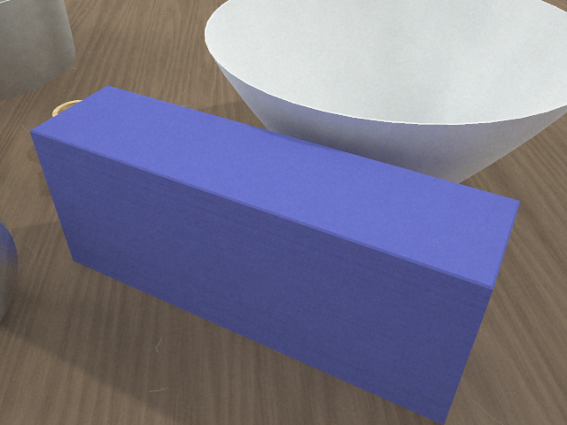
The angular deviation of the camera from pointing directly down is 51 deg.
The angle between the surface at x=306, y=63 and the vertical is 34 deg.
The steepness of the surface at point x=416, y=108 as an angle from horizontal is 54 deg.
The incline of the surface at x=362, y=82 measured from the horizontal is 54 deg.
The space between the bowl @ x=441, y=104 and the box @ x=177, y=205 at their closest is 1.1 cm.
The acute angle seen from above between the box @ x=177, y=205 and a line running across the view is 28 deg.
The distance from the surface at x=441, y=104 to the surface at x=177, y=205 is 24.8 cm.
